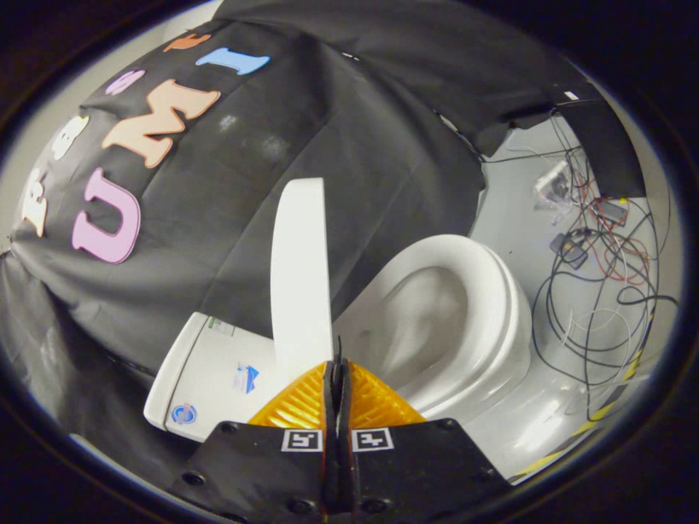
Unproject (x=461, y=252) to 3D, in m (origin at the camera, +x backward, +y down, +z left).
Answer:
(-0.308, -0.017, -0.157)

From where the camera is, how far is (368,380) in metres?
0.110

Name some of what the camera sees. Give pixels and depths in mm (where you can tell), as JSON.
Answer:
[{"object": "bowl", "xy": [429, 313], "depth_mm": 373}, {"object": "toilet lid", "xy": [301, 276]}, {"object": "tank", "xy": [211, 378], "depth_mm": 314}]

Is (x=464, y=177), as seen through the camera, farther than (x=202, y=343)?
Yes

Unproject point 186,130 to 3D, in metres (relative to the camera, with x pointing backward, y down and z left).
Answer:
(-0.485, -0.467, 0.484)

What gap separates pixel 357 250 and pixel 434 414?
575 mm

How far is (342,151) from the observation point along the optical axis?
0.690 meters

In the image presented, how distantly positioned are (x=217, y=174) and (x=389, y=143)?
566 mm

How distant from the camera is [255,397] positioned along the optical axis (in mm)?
331

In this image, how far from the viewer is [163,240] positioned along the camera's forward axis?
54.6 cm

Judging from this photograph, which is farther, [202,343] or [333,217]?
[333,217]

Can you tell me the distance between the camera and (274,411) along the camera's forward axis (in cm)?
8.0

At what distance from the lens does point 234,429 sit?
5.7 centimetres

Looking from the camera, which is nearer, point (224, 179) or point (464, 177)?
point (224, 179)

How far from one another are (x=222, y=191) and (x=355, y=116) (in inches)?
20.73

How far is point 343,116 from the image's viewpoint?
672mm

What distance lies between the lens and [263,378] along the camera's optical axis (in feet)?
1.260

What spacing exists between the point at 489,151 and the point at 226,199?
1083 millimetres
